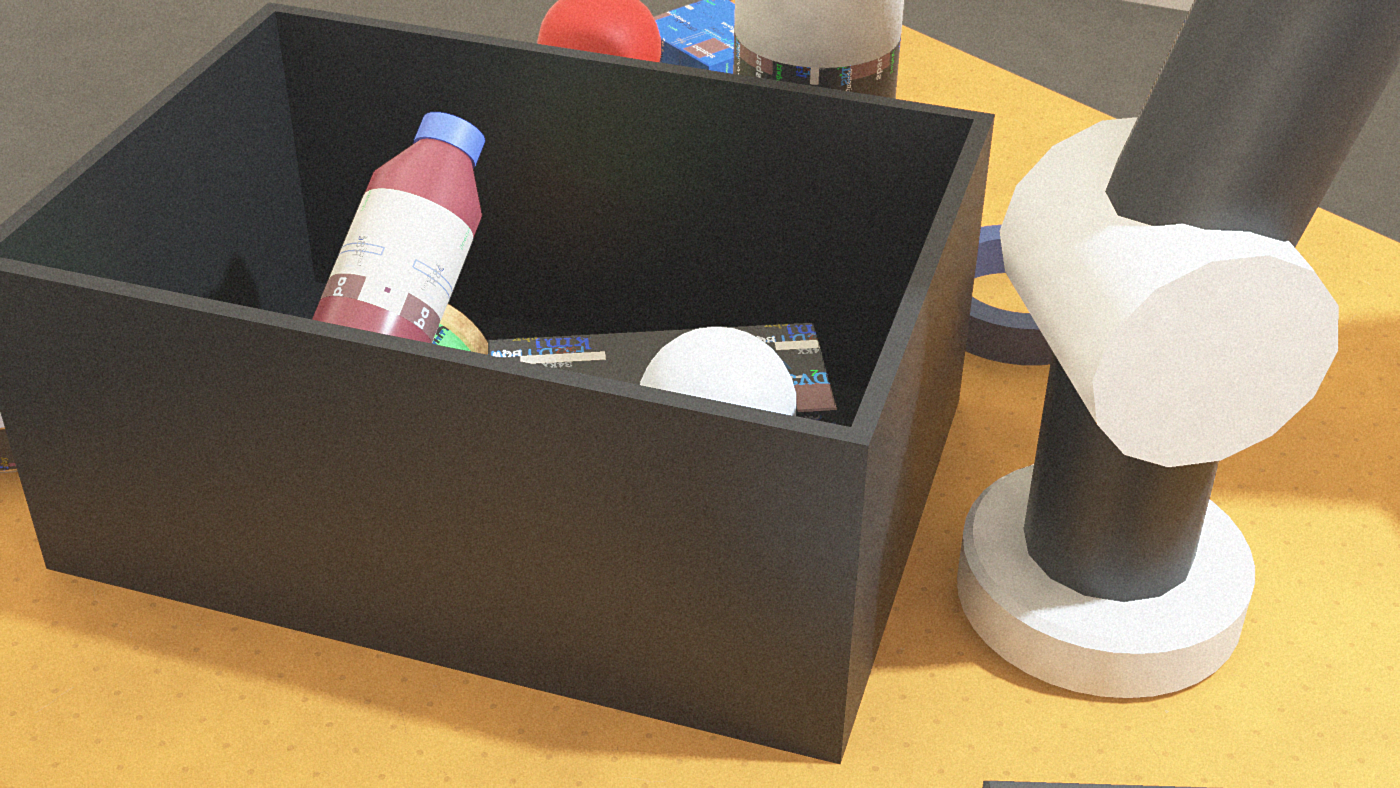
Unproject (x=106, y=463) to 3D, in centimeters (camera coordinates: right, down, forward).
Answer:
(-25.7, 3.0, 75.7)

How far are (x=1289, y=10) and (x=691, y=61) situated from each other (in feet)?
2.056

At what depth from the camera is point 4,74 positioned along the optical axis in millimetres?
3154

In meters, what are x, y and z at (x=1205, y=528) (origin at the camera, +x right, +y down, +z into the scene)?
(0.229, 0.061, 0.792)

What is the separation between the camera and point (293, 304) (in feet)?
3.221

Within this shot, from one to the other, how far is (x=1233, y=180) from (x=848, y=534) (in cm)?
19.0

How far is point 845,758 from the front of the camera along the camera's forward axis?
72.8 centimetres

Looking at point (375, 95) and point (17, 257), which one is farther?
point (375, 95)

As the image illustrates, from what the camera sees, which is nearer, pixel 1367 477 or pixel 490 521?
pixel 490 521

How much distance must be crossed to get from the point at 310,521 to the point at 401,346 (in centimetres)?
11.3

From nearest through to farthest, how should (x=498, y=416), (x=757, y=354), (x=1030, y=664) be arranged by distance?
(x=498, y=416) → (x=757, y=354) → (x=1030, y=664)

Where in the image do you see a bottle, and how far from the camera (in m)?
(409, 236), 0.766 m

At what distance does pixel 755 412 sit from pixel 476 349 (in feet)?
0.826

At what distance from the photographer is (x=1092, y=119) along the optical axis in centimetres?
117.2

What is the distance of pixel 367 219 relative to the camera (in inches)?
30.40

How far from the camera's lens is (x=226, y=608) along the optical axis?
79.0 centimetres

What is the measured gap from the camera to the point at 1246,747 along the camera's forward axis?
735 mm

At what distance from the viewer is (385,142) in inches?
36.55
